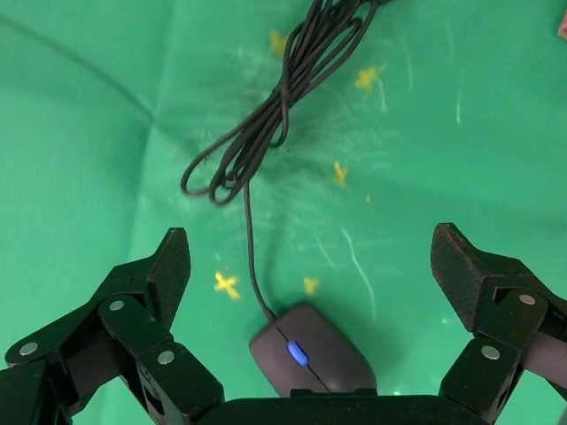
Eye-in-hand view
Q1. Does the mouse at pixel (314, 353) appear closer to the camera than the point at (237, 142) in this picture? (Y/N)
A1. N

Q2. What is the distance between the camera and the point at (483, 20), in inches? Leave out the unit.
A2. 9.0

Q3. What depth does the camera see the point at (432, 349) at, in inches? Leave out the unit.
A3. 12.0

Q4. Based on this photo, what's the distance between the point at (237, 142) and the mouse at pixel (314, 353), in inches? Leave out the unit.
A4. 5.9

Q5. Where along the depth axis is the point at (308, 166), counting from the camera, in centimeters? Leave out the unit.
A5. 22.8

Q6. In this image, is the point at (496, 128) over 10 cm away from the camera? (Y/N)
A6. Y

